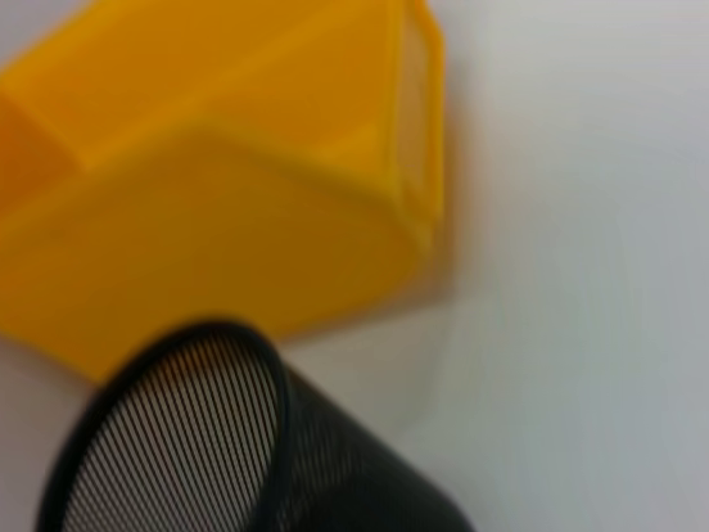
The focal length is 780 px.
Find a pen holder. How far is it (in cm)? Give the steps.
Position in the image: (180, 488)
Endpoints: (53, 469), (414, 469)
Apparent span = 414 - 53 = 361 px
Physical span ≈ 10.0 cm
Depth = focal length · physical span / apparent span = 780 · 10.0 / 361 = 21.6 cm
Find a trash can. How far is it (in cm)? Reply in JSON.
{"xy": [217, 231], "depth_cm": 28.3}
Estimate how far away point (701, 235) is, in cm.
25.5
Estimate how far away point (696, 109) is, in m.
0.283
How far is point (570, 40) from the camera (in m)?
0.344
